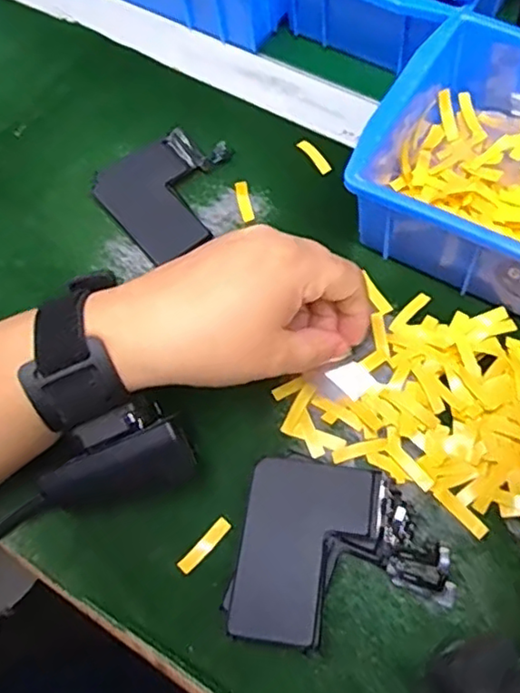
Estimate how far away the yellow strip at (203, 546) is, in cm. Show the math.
Edge pixels: (227, 521), (180, 571)
Actual size ~ 3.2 cm
Apparent size = sqrt((227 - 180)**2 + (571 - 521)**2) = 69 px
Focal length ~ 620 px
Depth = focal length * actual size / apparent size = 620 * 3.2 / 69 = 28.8 cm
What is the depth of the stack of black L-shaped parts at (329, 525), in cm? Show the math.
Edge pixels: (228, 586), (452, 584)
Actual size ~ 9.9 cm
Apparent size = sqrt((452 - 228)**2 + (586 - 584)**2) = 224 px
Depth = focal length * actual size / apparent size = 620 * 9.9 / 224 = 27.4 cm
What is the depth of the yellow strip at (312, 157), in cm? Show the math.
Edge pixels: (300, 140), (329, 173)
Actual size ~ 2.7 cm
Apparent size = sqrt((329 - 300)**2 + (173 - 140)**2) = 44 px
Depth = focal length * actual size / apparent size = 620 * 2.7 / 44 = 38.0 cm
